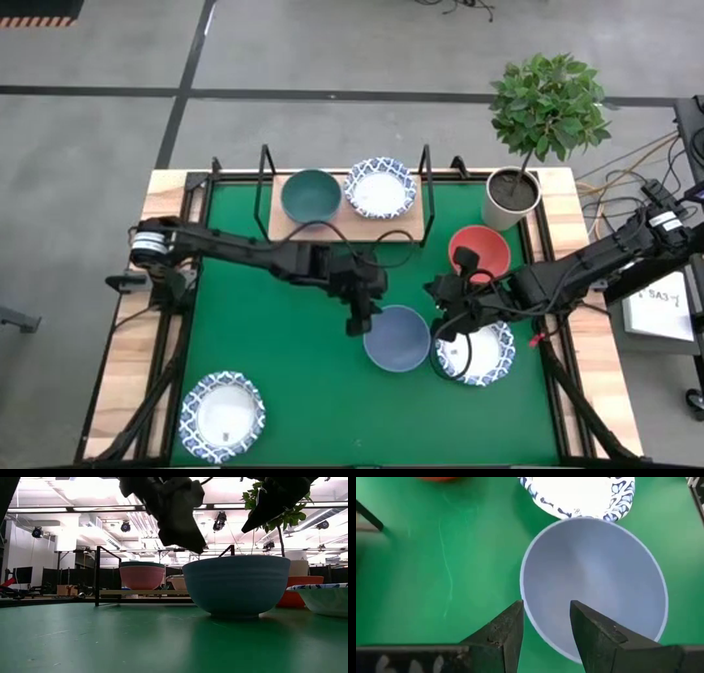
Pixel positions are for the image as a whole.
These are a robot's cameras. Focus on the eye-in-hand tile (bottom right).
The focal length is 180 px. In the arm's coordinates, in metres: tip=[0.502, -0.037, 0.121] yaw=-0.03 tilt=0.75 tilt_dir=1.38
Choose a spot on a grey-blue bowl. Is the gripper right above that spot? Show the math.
Grey-blue bowl: pixel (595, 580)
Going straight down, the gripper lands at: (537, 618)
Gap right in the picture: about 0.087 m
Gap up in the picture: about 0.059 m
Picture right, in the arm's axes = (cos(yaw), sin(yaw)) = (cos(-0.03), sin(-0.03)) = (1.000, -0.030)
Picture up, in the arm's axes = (-sin(yaw), cos(yaw)) = (0.030, 1.000)
Move = gap right * picture right + gap up * picture up = 0.087 * (1.000, -0.030) + 0.059 * (0.030, 1.000) = (0.089, 0.056) m
Goal = tip + move = (0.502, -0.037) + (0.089, 0.056) = (0.591, 0.019) m
Length of the move = sqrt(0.089^2 + 0.056^2) = 0.105 m
Lined up (within 0.02 m)? 0.105 >= 0.02, so no
